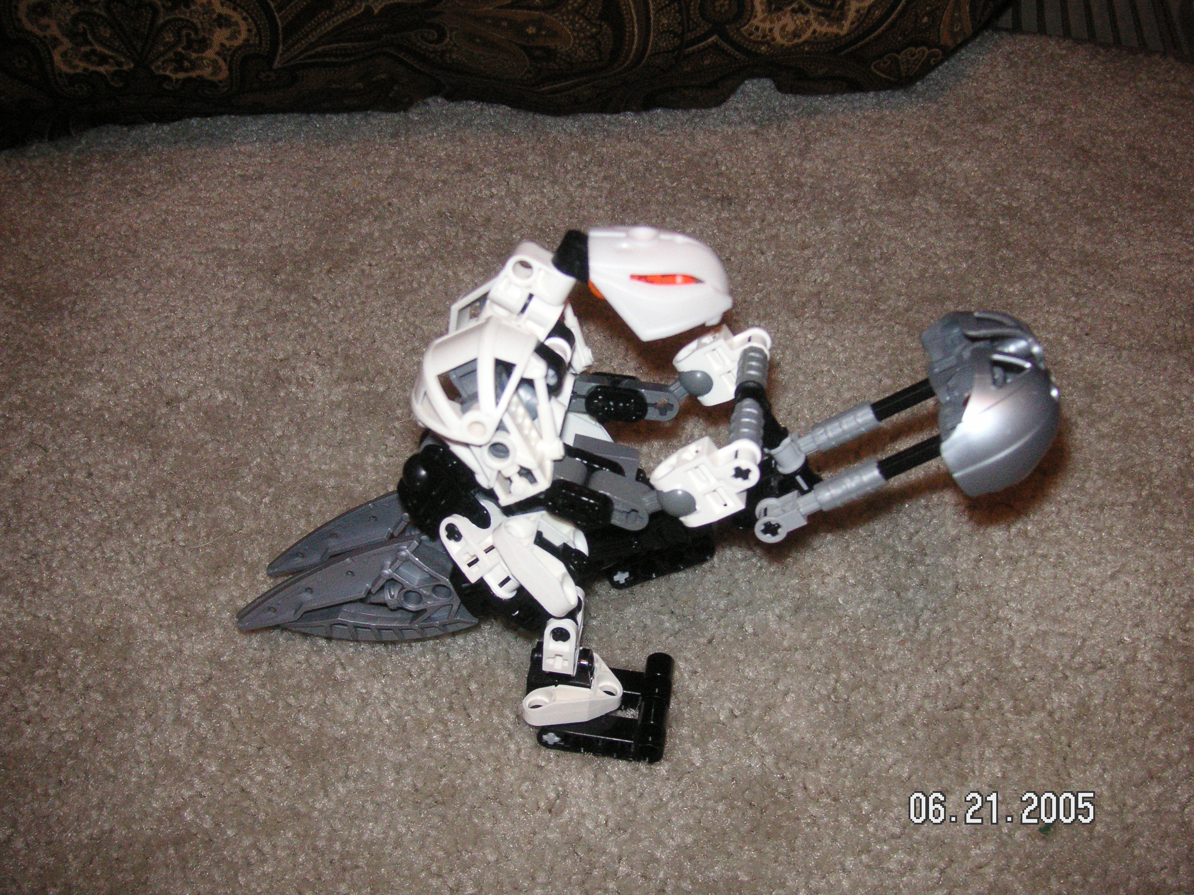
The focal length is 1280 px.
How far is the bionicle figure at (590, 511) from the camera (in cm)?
32.1
